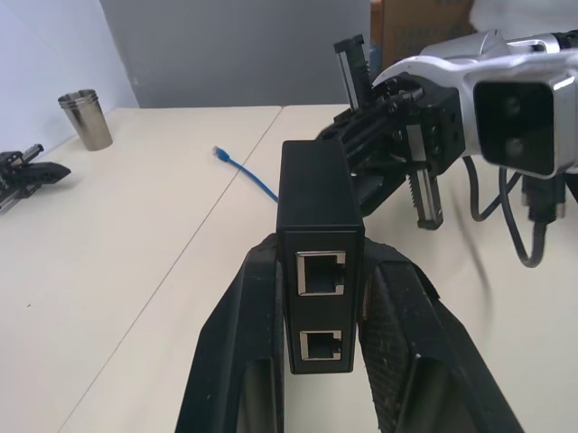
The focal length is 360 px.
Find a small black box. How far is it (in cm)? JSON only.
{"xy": [318, 217], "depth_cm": 8.4}
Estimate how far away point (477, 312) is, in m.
0.285
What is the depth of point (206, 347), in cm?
6.3
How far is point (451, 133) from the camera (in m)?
0.181
